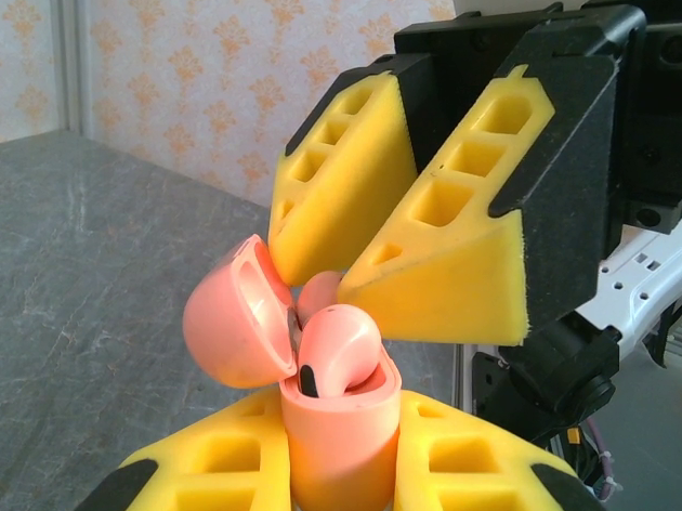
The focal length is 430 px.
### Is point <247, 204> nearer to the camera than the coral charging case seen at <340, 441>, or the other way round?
the coral charging case seen at <340, 441>

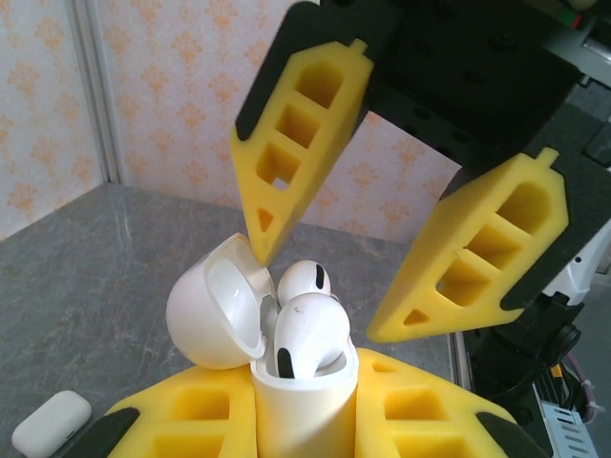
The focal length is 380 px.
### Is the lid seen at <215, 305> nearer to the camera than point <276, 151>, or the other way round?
the lid seen at <215, 305>

